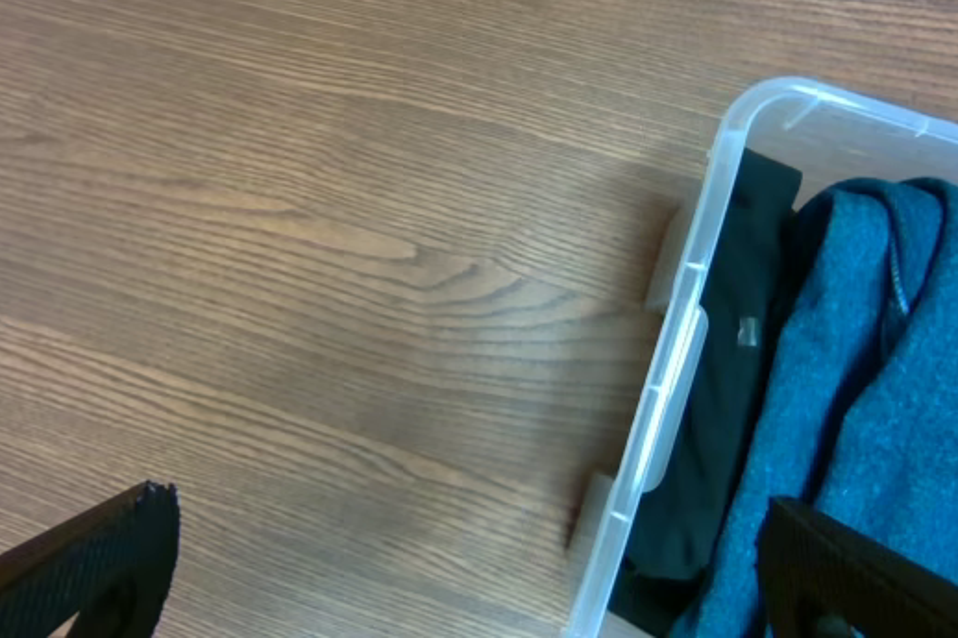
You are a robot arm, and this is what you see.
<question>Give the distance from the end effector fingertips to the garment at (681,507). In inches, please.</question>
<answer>7.5 inches</answer>
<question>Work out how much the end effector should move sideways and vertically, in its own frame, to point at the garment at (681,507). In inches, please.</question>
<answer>3.6 inches right / 4.5 inches down</answer>
